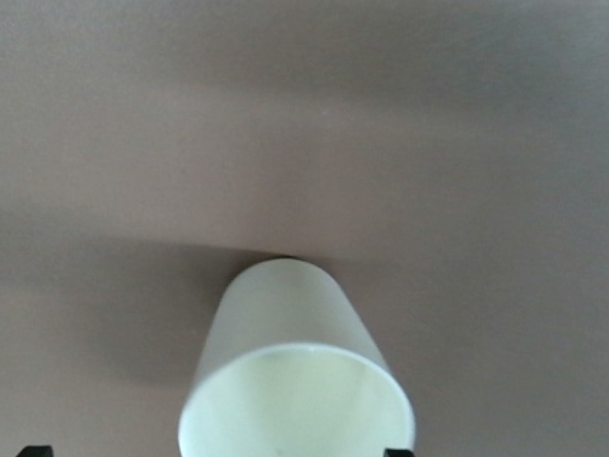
Say the depth of point x=122, y=315. [millimetres] Answer: 248
How far is point x=109, y=82 to point x=121, y=15? [millimetres] Answer: 25
Let me know the depth of point x=141, y=349. [millimetres] Answer: 255
Where along the depth axis is point x=109, y=82, counting from the camera? [millimetres] Answer: 210
Would you say point x=121, y=15 or point x=56, y=301 is farther from the camera? Answer: point x=56, y=301
Tell me how far into the scene point x=391, y=82 sits, measured from the camera. [millimetres] Answer: 221
How far does point x=266, y=9 lie from the point of view of this shot? [millimetres] Answer: 207
